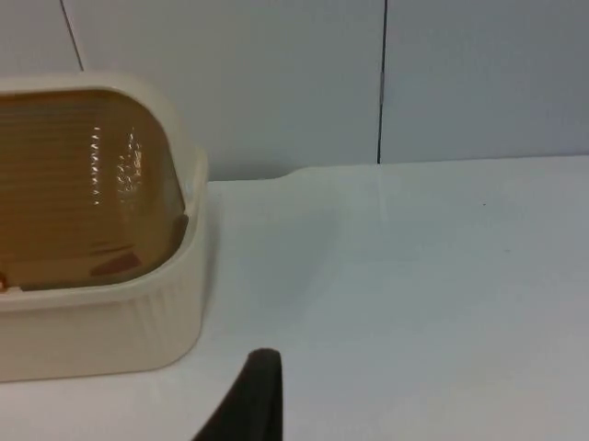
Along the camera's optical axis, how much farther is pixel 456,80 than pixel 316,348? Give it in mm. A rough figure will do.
179
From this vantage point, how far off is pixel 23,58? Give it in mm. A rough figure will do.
737
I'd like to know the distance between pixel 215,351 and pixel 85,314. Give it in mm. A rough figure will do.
144
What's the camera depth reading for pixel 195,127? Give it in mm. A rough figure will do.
800
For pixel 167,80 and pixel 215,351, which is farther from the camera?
pixel 167,80
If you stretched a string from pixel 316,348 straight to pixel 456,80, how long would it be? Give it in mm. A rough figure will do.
416
